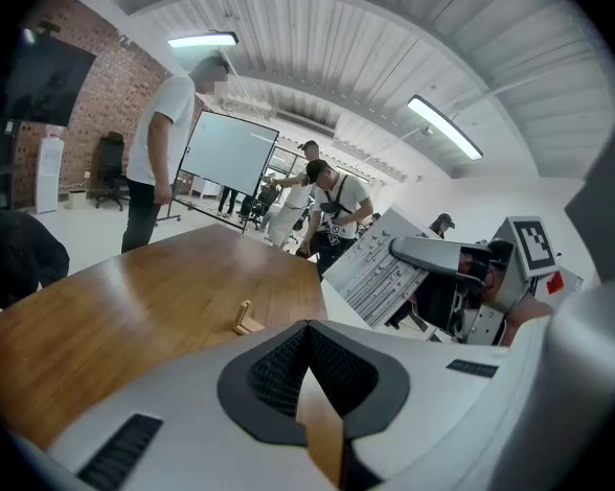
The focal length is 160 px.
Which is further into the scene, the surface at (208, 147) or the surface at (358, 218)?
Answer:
Ranking the surface at (208, 147) and the surface at (358, 218) by depth, the farther comes out as the surface at (208, 147).
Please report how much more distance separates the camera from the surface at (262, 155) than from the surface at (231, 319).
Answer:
The camera's distance to the surface at (262, 155) is greater than its distance to the surface at (231, 319) by 1.42 m.
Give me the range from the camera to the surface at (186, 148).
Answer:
As far as I can tell, the surface at (186, 148) is 1.61 m from the camera.
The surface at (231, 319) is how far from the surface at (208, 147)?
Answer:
The real-world distance between the surface at (208, 147) and the surface at (231, 319) is approximately 2.25 m.
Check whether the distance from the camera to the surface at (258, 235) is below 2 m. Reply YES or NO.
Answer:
NO
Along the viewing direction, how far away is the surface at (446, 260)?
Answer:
The depth of the surface at (446, 260) is 0.11 m.
